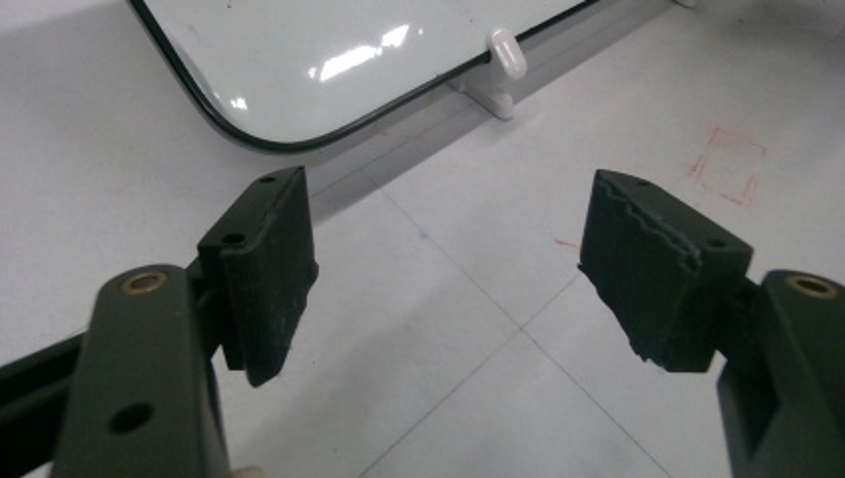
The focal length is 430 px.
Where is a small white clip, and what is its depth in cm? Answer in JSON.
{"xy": [483, 84], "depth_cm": 20.1}
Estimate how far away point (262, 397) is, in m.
0.133
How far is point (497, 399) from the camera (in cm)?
13.7
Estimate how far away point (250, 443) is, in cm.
12.6
